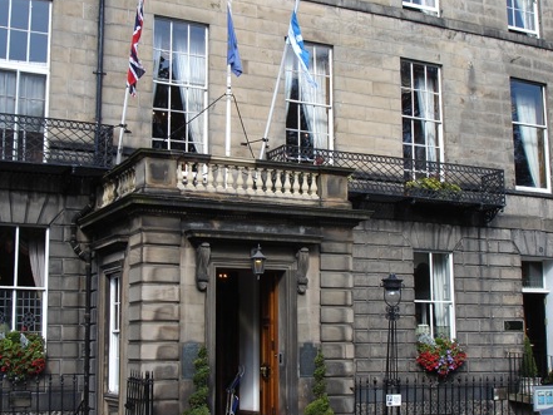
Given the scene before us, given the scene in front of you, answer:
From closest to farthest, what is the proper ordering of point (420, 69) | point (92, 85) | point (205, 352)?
point (205, 352) < point (92, 85) < point (420, 69)

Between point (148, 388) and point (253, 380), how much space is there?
339cm

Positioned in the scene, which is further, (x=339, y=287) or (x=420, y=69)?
(x=420, y=69)

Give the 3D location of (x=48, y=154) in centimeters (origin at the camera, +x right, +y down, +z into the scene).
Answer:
(-472, -109, 1814)

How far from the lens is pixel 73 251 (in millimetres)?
18464

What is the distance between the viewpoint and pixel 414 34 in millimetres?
23227

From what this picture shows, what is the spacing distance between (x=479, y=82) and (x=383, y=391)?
8953 millimetres

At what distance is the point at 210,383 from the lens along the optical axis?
52.7 feet

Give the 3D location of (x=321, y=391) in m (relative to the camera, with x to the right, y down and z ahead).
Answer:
(0.87, 3.54, 16.90)

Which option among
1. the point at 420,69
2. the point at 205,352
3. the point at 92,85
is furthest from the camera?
the point at 420,69

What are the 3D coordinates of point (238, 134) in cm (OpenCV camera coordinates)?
(-87, -168, 2033)

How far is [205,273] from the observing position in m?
16.3

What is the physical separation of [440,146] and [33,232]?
1070 centimetres

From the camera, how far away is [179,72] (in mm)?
20239

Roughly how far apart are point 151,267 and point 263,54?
23.6 ft

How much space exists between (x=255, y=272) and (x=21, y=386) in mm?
5386

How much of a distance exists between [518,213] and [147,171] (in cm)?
1171

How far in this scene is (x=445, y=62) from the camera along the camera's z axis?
23533 mm

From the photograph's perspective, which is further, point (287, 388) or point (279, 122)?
point (279, 122)

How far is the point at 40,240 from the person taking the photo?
18439mm

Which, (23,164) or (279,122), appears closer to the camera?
(23,164)

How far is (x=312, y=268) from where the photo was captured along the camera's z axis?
1752 centimetres

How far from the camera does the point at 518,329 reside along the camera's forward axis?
23.1 m
